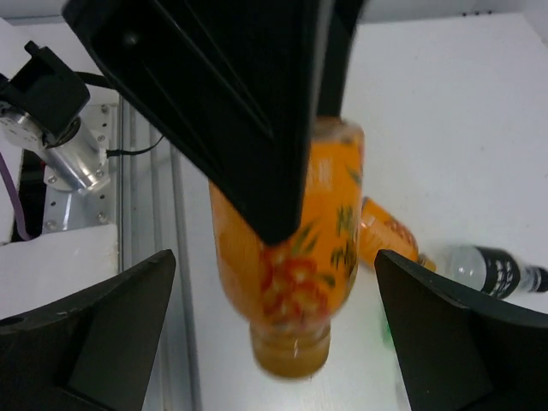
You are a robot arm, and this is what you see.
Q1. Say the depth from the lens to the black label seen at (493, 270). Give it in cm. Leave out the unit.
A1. 36.2

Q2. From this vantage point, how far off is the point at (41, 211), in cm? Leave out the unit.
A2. 42.3

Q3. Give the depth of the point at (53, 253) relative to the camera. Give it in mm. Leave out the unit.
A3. 404

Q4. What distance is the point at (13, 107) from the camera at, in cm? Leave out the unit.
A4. 31.5

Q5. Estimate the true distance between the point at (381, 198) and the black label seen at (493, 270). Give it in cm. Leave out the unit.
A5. 15.8

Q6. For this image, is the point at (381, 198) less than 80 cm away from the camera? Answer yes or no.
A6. Yes.

